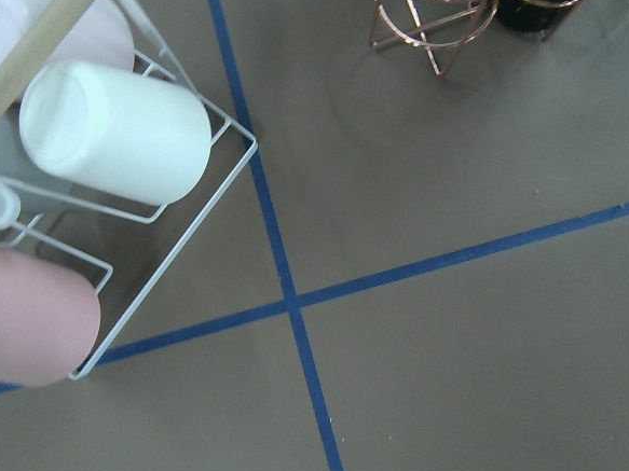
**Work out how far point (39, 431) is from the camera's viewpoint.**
That's 380 millimeters.

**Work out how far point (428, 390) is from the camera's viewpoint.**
That's 380 millimeters.

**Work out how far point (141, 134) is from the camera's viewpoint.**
That's 265 millimeters.

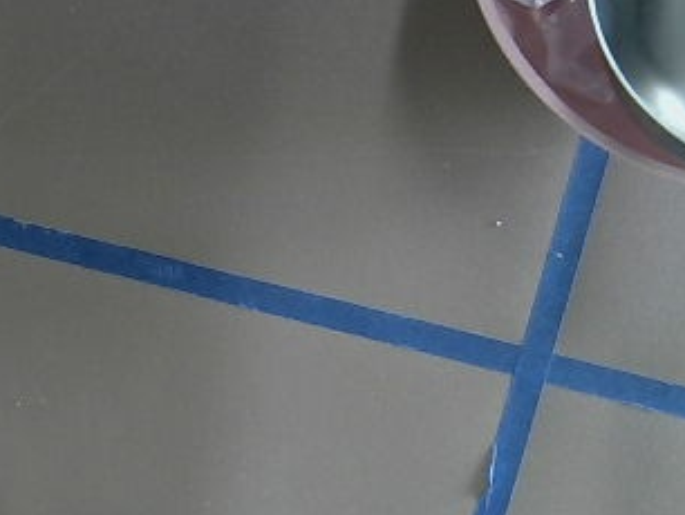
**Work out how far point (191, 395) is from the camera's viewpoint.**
That's 335 millimeters.

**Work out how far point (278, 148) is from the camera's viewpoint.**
That's 327 millimeters.

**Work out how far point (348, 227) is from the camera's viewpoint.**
That's 330 millimeters.

